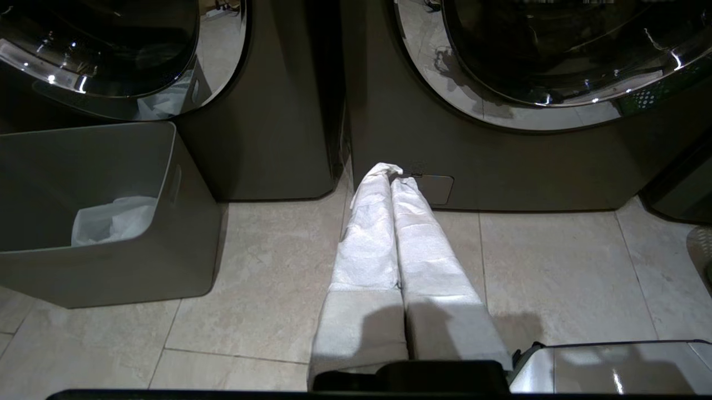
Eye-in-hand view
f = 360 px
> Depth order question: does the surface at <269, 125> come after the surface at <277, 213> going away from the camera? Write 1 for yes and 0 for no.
0
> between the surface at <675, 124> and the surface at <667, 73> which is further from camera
The surface at <675, 124>
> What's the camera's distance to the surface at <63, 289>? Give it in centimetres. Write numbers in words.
Seventy-one centimetres
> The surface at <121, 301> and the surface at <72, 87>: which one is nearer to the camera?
The surface at <72, 87>
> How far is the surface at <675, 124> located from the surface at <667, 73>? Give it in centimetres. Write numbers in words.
Fifteen centimetres
